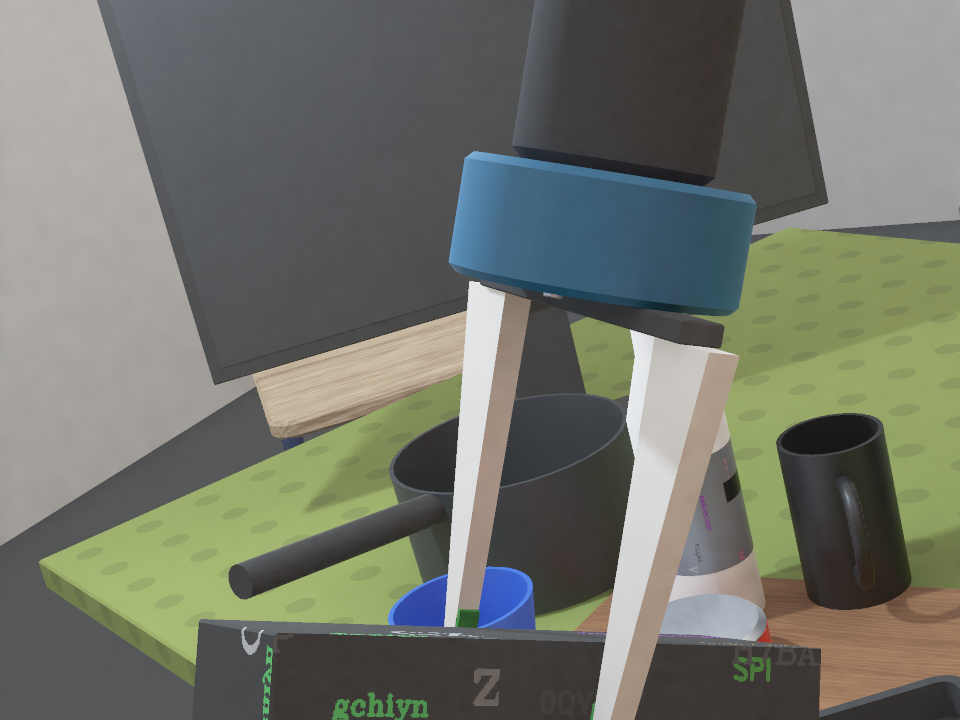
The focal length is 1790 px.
* **distance camera to the pot near (530, 518) (feet):** 3.8
* **true distance the pot near (530, 518) to the mug near (844, 511) (feet):** 0.7
* **the spot at (171, 176) camera range (feet):** 4.3
* **the spot at (306, 251) camera distance (feet):** 4.4
* **camera distance the mug near (844, 511) minus the spot at (378, 643) (feet):** 2.1
